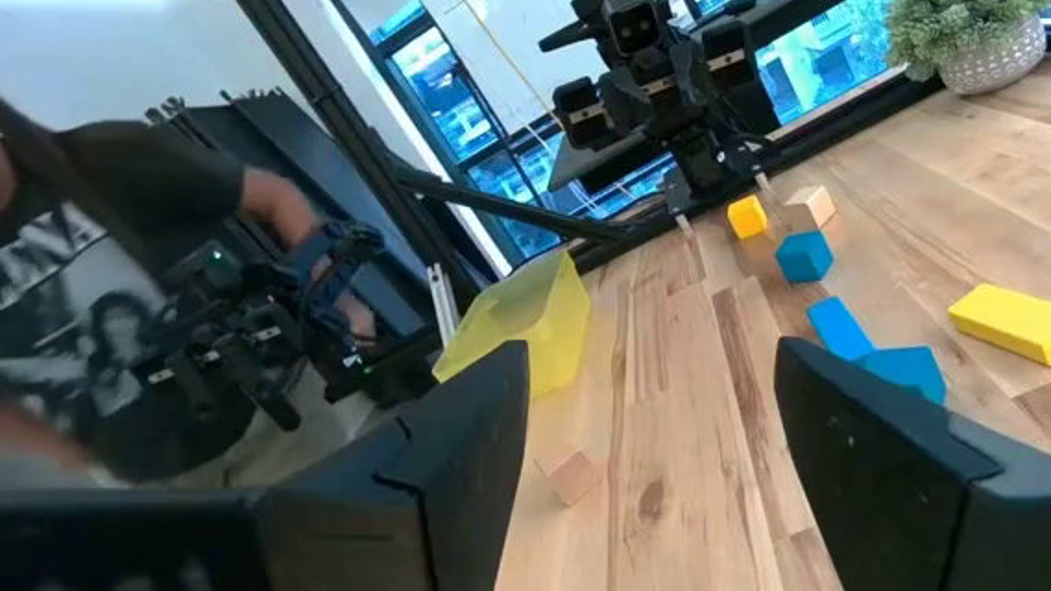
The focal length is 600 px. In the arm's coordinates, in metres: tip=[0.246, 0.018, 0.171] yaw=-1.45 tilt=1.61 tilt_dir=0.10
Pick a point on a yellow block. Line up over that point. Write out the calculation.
Yellow block: at (1040, 329)
Going straight down, the gripper lands: below the image
Error right in the image ≈ 0.146 m
Error up in the image ≈ 0.176 m
Image right, in the arm's axes = (cos(yaw), sin(yaw)) = (cos(-1.45), sin(-1.45)) = (0.121, -0.993)
Image up, in the arm's axes = (-sin(yaw), cos(yaw)) = (0.993, 0.121)
Move = error right × image right + error up × image up = 0.146 × (0.121, -0.993) + 0.176 × (0.993, 0.121) = (0.192, -0.124) m
Goal = tip + move = (0.246, 0.018) + (0.192, -0.124) = (0.438, -0.106) m
Distance to move = √(0.192² + (-0.124)²) = 0.229 m
Lined up to begin with (within 0.02 m)? 0.229 ≥ 0.02, so no
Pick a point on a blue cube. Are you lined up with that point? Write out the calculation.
Blue cube: at (802, 255)
Going straight down, the gripper lands: below the image
Error right in the image ≈ 0.084 m
Error up in the image ≈ 0.350 m
Image right, in the arm's axes = (cos(yaw), sin(yaw)) = (cos(-1.45), sin(-1.45)) = (0.121, -0.993)
Image up, in the arm's axes = (-sin(yaw), cos(yaw)) = (0.993, 0.121)
Move = error right × image right + error up × image up = 0.084 × (0.121, -0.993) + 0.350 × (0.993, 0.121) = (0.358, -0.041) m
Goal = tip + move = (0.246, 0.018) + (0.358, -0.041) = (0.604, -0.023) m
Distance to move = √(0.358² + (-0.041)²) = 0.360 m
Lined up (within 0.02 m)? 0.360 ≥ 0.02, so no
